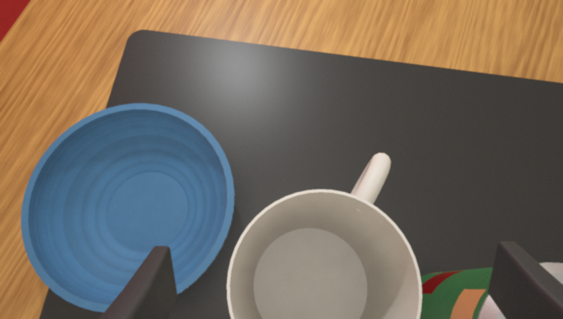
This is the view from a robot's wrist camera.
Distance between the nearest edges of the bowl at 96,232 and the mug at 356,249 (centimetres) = 1.8
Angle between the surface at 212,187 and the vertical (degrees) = 48
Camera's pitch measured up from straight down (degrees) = 18
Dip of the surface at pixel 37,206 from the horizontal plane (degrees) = 75
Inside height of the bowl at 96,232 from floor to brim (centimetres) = 3.6
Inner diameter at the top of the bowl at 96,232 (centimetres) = 12.0
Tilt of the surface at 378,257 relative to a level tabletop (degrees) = 88
